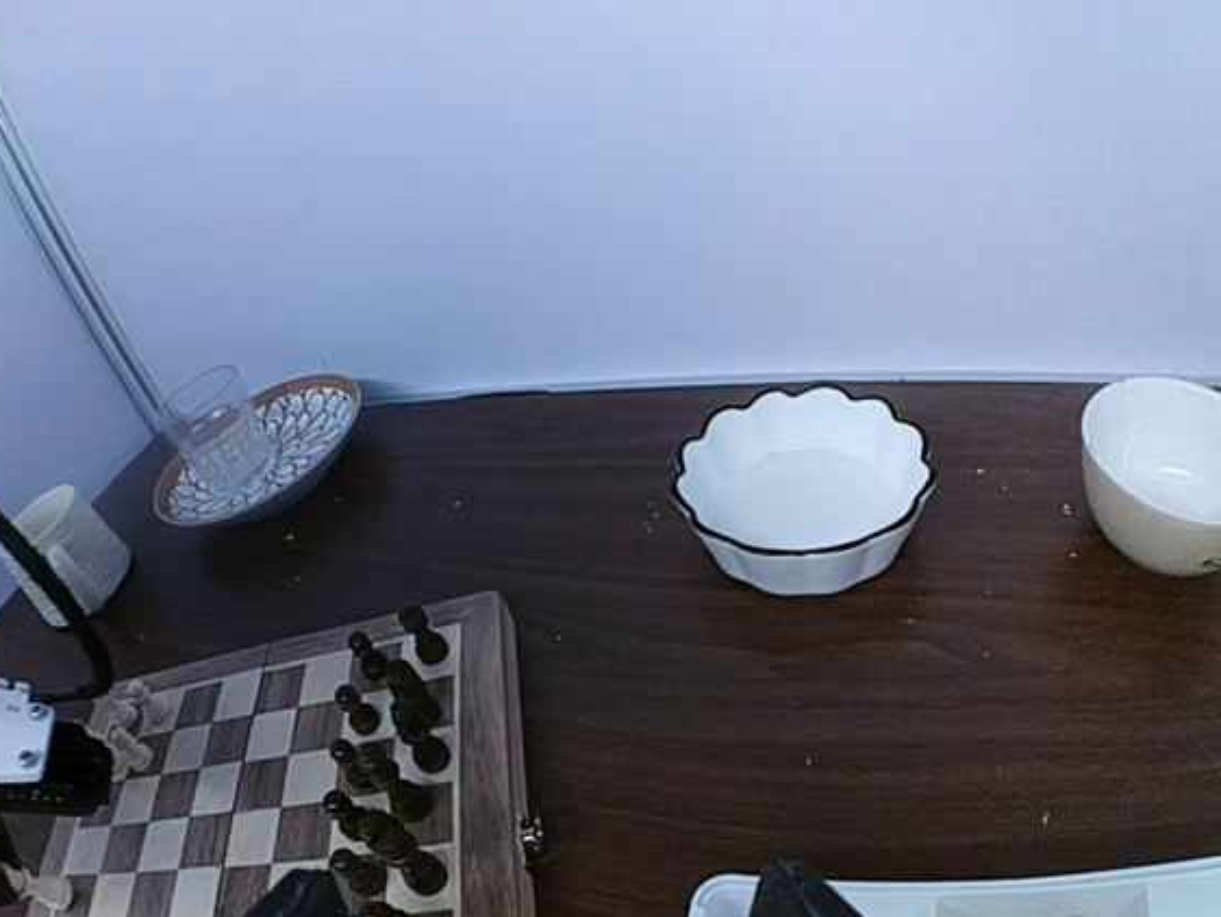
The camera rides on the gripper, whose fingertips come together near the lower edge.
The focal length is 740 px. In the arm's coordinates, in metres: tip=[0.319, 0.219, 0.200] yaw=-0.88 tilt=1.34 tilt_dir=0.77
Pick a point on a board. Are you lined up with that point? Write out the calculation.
Board: at (200, 831)
Going straight down, the gripper lands: below the image
Gap right in the image ~ -0.231 m
Gap up in the image ~ 0.116 m
Image right, in the arm's axes = (cos(yaw), sin(yaw)) = (cos(-0.88), sin(-0.88)) = (0.637, -0.771)
Image up, in the arm's axes = (-sin(yaw), cos(yaw)) = (0.771, 0.637)
Move = gap right * image right + gap up * image up = -0.231 * (0.637, -0.771) + 0.116 * (0.771, 0.637) = (-0.058, 0.252) m
New position = tip + move = (0.319, 0.219) + (-0.058, 0.252) = (0.261, 0.471) m
Distance to move = sqrt((-0.058)**2 + 0.252**2) = 0.259 m
Lined up (within 0.02 m)? 0.259 >= 0.02, so no
